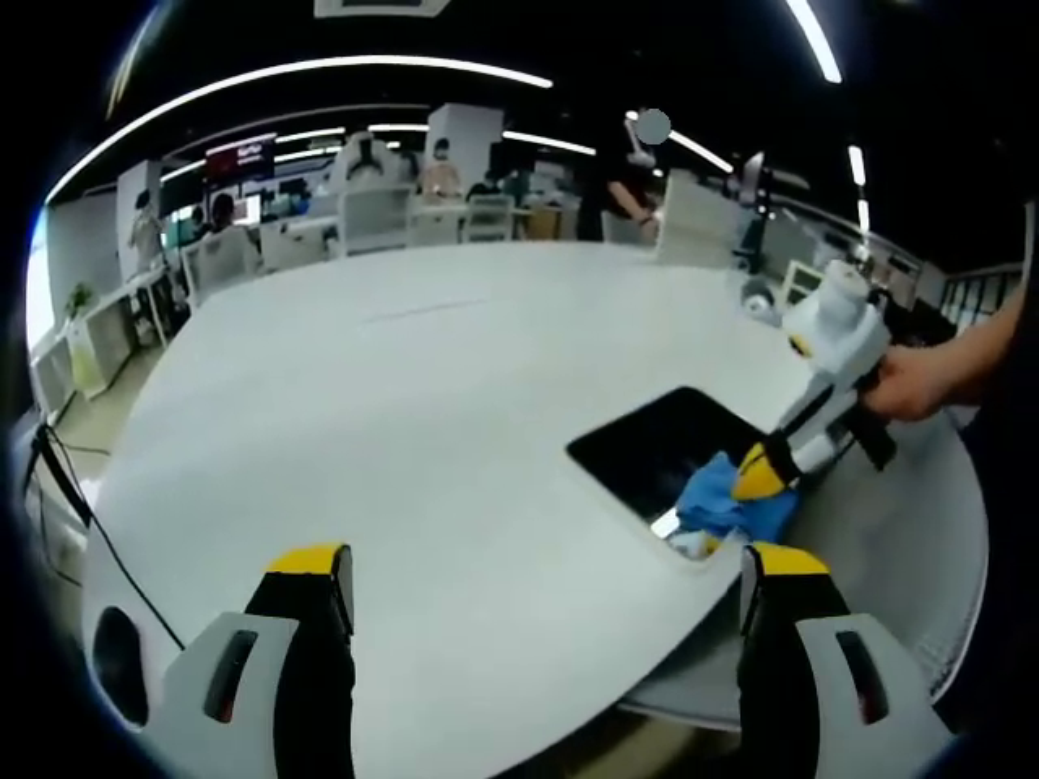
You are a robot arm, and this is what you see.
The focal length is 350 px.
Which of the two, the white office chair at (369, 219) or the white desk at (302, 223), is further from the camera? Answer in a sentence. Comparing the white office chair at (369, 219) with the white desk at (302, 223), the object at greater depth is the white desk.
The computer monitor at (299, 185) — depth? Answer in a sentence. The computer monitor at (299, 185) is at a depth of 247.8 centimetres.
